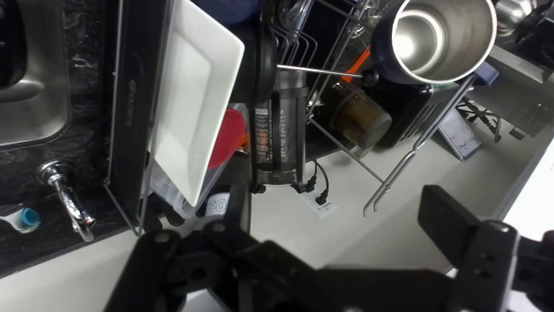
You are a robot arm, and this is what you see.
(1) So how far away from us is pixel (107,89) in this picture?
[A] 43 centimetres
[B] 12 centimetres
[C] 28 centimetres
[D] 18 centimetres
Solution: [A]
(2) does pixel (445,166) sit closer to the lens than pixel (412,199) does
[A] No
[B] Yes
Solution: [A]
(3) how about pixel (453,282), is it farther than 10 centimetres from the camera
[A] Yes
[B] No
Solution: [B]
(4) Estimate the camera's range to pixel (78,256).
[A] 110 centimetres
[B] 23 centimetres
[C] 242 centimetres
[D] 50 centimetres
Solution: [D]
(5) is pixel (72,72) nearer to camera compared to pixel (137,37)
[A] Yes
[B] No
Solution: [B]
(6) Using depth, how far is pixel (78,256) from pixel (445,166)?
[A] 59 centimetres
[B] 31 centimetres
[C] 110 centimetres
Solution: [C]
